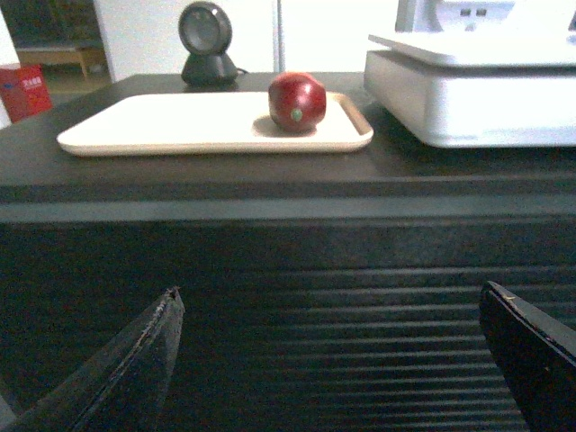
Camera distance of the black scanner @ <208, 43>? [mm] Format: JSON
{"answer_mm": 646}

Quick one: depth of the scale @ <468, 100>? [mm] Format: JSON
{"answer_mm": 281}

How far is the black scanner @ <208, 43> from the scale @ <468, 100>? [mm] Format: JSON
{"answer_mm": 519}

Give me the depth of the red apple @ <297, 101>. [mm] Format: JSON
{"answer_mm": 353}

20 millimeters wide hole, the red apple @ <297, 101> pass or not
Format: JSON
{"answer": false}

